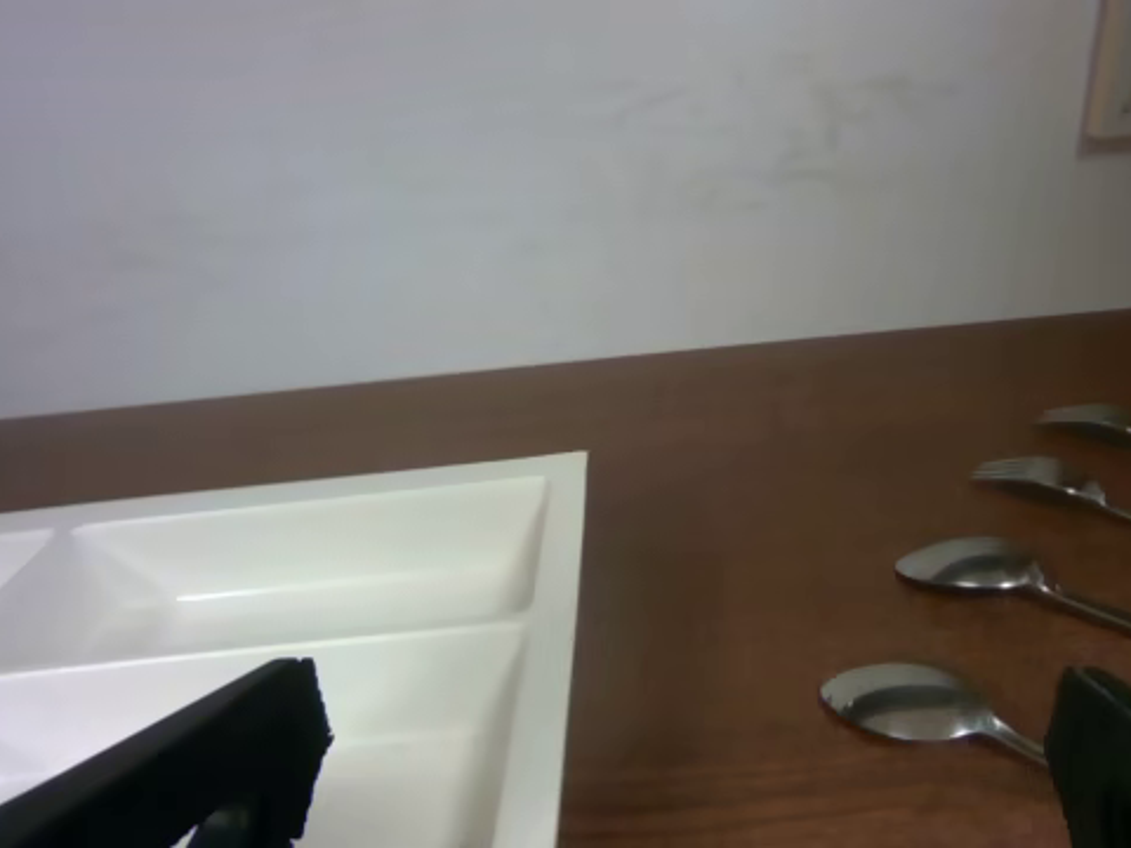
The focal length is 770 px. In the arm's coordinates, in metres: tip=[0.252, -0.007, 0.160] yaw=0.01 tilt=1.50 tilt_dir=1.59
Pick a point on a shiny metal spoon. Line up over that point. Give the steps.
Shiny metal spoon: at (903, 703)
Where the gripper would land: below the image
Offset right in the image ≈ 0.074 m
Offset up in the image ≈ 0.149 m
Image right, in the arm's axes = (cos(yaw), sin(yaw)) = (cos(0.01), sin(0.01)) = (1.000, 0.010)
Image up, in the arm's axes = (-sin(yaw), cos(yaw)) = (-0.010, 1.000)
Move = offset right × image right + offset up × image up = 0.074 × (1.000, 0.010) + 0.149 × (-0.010, 1.000) = (0.073, 0.150) m
Goal = tip + move = (0.252, -0.007) + (0.073, 0.150) = (0.325, 0.143) m
Length of the move = √(0.073² + 0.150²) = 0.167 m
Lined up to begin with (within 0.02 m)? 0.167 ≥ 0.02, so no
